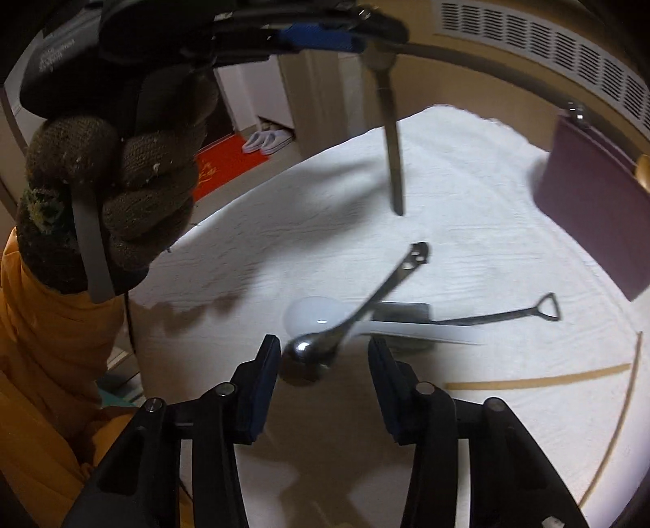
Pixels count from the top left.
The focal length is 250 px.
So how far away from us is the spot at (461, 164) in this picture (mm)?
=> Roughly 233 millimeters.
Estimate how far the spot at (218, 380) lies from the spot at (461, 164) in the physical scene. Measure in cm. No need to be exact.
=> Roughly 31 centimeters.
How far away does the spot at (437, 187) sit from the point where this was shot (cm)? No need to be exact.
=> Roughly 22 centimeters.
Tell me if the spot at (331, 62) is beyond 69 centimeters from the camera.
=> No.
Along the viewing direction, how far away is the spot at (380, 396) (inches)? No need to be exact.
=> Roughly 3 inches.
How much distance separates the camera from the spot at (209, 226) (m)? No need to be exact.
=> Roughly 0.24 meters.
